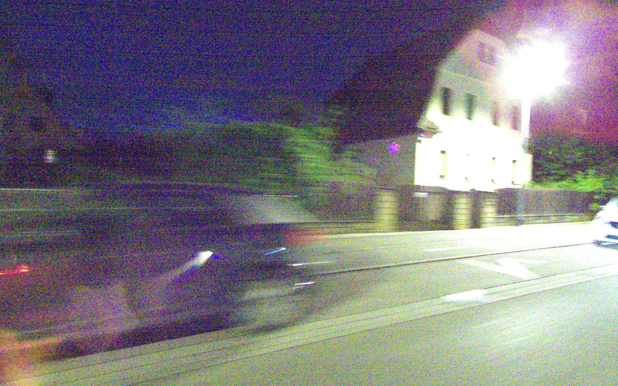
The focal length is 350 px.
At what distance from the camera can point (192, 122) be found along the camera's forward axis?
8533 mm

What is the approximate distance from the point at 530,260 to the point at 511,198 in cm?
808

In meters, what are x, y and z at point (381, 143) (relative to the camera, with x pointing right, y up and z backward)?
(3.86, 2.54, -18.54)

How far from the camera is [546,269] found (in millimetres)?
6871

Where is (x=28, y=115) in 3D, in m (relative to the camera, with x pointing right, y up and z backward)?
(-25.42, 6.77, -32.38)

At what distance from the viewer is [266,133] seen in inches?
349

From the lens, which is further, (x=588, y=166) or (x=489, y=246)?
(x=588, y=166)

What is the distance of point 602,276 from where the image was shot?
252 inches

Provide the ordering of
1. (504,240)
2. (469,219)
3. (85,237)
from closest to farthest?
(85,237), (504,240), (469,219)

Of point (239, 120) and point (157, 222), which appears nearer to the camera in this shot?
point (157, 222)

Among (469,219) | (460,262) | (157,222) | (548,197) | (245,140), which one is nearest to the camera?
(157,222)

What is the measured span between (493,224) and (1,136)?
22.4m

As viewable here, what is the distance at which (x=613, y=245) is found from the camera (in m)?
10.1

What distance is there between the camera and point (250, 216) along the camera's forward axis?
12.0 feet

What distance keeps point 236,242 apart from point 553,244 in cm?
1012

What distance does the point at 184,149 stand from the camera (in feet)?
26.1

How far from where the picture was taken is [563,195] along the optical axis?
660 inches

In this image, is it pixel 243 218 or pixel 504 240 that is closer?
pixel 243 218

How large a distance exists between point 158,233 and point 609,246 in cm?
1214

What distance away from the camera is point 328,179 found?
398 inches

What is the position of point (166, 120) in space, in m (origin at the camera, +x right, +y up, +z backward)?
(-3.37, 1.65, -8.35)

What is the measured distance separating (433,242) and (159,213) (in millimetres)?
7912

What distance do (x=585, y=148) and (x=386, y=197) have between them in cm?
1940
